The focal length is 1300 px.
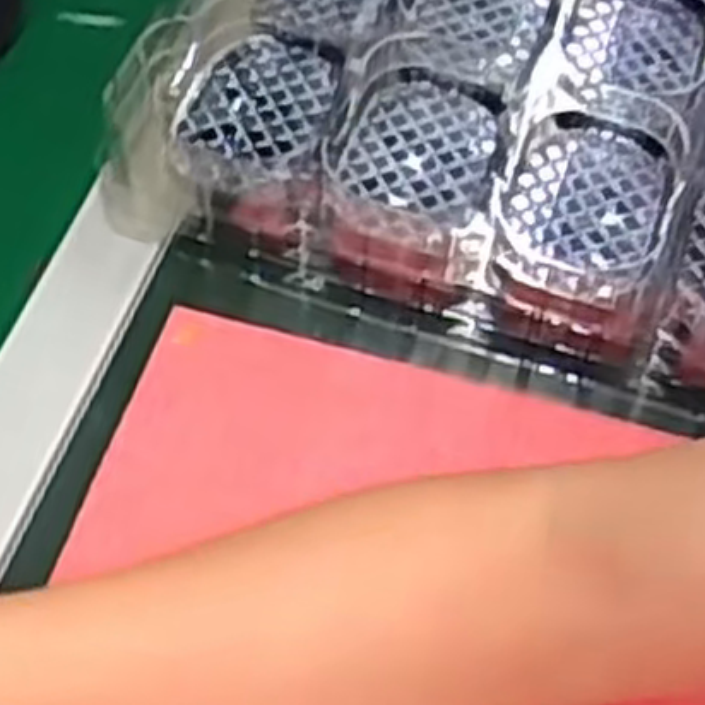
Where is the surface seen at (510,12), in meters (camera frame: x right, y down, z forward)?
(0.074, -0.159, 0.602)

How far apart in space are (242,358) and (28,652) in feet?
0.52

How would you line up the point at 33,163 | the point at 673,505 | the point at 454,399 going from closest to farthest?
the point at 673,505, the point at 454,399, the point at 33,163

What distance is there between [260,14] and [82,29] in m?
0.10

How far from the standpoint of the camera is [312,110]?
0.56 m

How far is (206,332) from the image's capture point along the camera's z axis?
52.2 centimetres

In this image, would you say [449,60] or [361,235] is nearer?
[361,235]

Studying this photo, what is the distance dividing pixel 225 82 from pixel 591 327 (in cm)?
19.2

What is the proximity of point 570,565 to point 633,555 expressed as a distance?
0.062 ft

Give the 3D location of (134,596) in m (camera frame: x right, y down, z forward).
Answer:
(-0.066, 0.073, 0.398)

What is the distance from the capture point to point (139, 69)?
1.783 ft

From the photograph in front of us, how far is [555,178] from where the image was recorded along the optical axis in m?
0.54

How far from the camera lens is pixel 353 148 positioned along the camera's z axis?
546 millimetres

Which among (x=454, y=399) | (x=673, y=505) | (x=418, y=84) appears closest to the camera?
(x=673, y=505)

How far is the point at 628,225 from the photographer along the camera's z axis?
20.96 inches

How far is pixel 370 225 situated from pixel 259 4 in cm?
13.8

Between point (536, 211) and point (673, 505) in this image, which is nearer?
point (673, 505)

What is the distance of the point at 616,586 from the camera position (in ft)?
1.26

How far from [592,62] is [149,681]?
0.34 metres

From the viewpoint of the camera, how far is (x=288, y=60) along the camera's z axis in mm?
573

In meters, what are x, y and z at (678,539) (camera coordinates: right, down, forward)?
(0.095, 0.055, 0.380)

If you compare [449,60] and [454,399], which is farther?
[449,60]

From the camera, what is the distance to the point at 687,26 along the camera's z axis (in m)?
0.60
